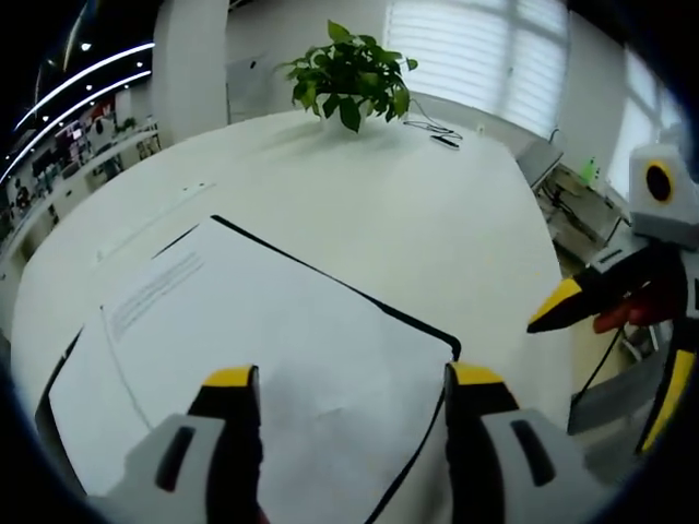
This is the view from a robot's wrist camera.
(1) Find the depth of point x=305, y=373.
A: 5.2 inches
B: 43.8 inches
C: 21.6 inches
D: 10.6 inches
Solution: A
(2) Pick the farther one: point x=494, y=286 or point x=285, y=305.
A: point x=285, y=305
B: point x=494, y=286
Solution: B
(3) Looking at this photo, what's the depth of point x=372, y=102?
A: 23.3 inches
B: 2.2 inches
C: 4.9 inches
D: 10.6 inches
Solution: A
(4) Is the gap between the camera and point x=360, y=316 smaller than 20 inches?
A: No
B: Yes
Solution: B
(5) What is the distance between the camera and point x=297, y=269?
A: 2.5 inches
B: 7.8 inches
C: 4.5 inches
D: 1.5 inches
Solution: B
(6) distance from camera to point x=516, y=378?
A: 1.6 inches
B: 5.5 inches
C: 2.9 inches
D: 10.2 inches
Solution: B
